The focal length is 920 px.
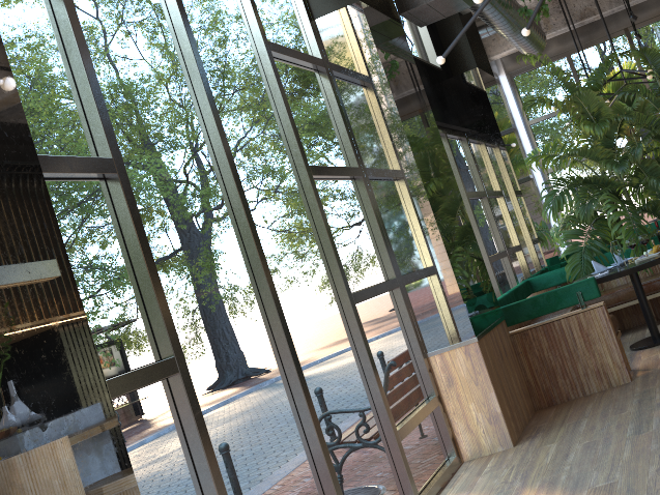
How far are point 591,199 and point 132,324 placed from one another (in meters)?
7.22

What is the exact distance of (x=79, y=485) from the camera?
245 cm

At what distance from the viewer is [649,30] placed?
13.4 metres

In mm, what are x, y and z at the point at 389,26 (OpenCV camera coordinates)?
(443, -1697, 6963)

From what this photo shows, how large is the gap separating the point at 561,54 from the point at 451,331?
28.6ft

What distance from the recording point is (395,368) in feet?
19.7

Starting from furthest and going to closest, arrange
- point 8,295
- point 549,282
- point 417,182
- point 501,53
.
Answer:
1. point 501,53
2. point 549,282
3. point 417,182
4. point 8,295

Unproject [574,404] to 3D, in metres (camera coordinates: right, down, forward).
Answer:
(1.84, 1.19, 6.88)

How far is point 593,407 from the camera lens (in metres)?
6.53

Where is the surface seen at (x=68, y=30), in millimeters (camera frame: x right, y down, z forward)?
(-1036, -870, 3781)

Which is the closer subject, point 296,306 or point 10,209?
point 10,209

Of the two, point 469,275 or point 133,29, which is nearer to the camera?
point 133,29

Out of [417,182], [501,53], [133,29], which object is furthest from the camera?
[501,53]

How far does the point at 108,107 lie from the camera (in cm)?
394

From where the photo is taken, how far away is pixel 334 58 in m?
6.53

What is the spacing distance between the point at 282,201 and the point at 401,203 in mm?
1412

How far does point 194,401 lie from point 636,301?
650 cm

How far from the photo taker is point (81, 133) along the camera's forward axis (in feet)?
12.2

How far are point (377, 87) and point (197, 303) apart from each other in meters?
2.84

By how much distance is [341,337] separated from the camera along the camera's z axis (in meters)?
5.37

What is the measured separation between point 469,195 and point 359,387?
4418 millimetres

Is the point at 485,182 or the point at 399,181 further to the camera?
the point at 485,182

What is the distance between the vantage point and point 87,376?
102 inches
